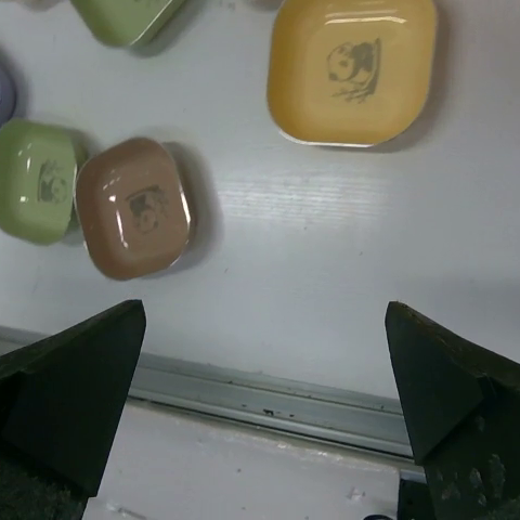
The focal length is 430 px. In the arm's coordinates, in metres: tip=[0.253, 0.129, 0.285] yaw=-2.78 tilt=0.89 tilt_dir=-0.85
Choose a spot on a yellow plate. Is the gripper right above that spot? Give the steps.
Yellow plate: at (353, 67)
Going straight down, the gripper lands at: (388, 262)
Offset right in the picture ≈ -0.034 m
Offset up in the picture ≈ 0.180 m
Picture right, in the arm's axes = (cos(yaw), sin(yaw)) = (cos(-2.78), sin(-2.78)) = (-0.935, -0.354)
Picture up, in the arm's axes = (-sin(yaw), cos(yaw)) = (0.354, -0.935)
Move = offset right × picture right + offset up × picture up = -0.034 × (-0.935, -0.354) + 0.180 × (0.354, -0.935) = (0.096, -0.156) m
New position = tip + move = (0.253, 0.129) + (0.096, -0.156) = (0.349, -0.027) m
Distance to move = √(0.096² + (-0.156)²) = 0.183 m
Lined up (within 0.02 m)? 0.183 ≥ 0.02, so no
